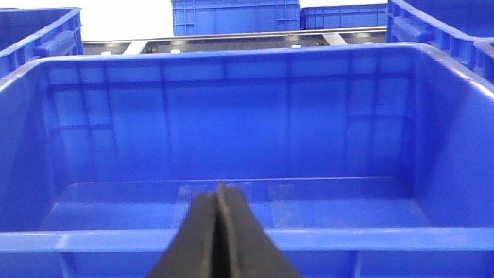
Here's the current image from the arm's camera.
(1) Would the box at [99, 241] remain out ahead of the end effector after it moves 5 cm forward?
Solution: yep
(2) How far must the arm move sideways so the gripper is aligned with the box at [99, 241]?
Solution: 56 mm to the left
